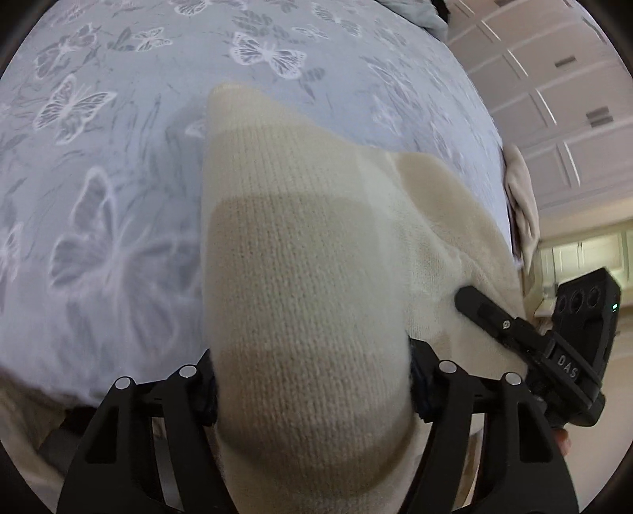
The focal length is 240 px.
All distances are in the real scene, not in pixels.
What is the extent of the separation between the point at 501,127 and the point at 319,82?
67.33 inches

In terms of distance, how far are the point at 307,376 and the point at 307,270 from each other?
0.033m

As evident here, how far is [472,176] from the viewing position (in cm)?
44.1

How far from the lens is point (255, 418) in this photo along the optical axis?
0.062 m

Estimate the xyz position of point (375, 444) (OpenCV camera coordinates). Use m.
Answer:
(0.020, 0.062, 0.062)

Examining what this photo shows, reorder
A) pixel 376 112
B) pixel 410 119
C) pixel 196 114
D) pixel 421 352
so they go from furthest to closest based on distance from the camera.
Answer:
1. pixel 410 119
2. pixel 376 112
3. pixel 196 114
4. pixel 421 352

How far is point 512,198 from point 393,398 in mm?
817

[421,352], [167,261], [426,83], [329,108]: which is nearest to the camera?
[421,352]

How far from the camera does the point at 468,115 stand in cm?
55.3

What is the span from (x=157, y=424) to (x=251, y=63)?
38.6 cm

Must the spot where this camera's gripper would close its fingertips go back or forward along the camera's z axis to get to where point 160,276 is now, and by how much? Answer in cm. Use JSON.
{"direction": "forward", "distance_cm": 3.0}

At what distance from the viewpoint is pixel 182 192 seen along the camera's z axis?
17.7 centimetres

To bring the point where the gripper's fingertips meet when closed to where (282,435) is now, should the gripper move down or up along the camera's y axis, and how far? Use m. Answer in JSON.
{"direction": "down", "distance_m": 0.019}

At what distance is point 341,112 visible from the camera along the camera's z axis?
0.276m

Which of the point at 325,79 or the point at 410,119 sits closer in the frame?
the point at 325,79

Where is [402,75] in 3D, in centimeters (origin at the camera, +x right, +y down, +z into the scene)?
(18.7, -39.3, 39.2)

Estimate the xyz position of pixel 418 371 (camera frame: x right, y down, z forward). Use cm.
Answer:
(3.8, 4.2, 7.7)

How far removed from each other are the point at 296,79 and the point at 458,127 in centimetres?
45.6

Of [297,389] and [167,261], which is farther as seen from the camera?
[167,261]

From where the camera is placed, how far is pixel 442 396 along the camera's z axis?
0.064m

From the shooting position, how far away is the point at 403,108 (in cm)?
35.0

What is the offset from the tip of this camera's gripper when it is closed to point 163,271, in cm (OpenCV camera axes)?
(-11.7, -2.4, 3.2)

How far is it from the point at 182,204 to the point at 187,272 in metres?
0.056

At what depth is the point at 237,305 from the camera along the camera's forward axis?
0.076 metres

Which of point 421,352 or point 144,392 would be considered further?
point 421,352

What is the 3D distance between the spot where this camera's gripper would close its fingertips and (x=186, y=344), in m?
0.112

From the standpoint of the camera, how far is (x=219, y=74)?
0.669 feet
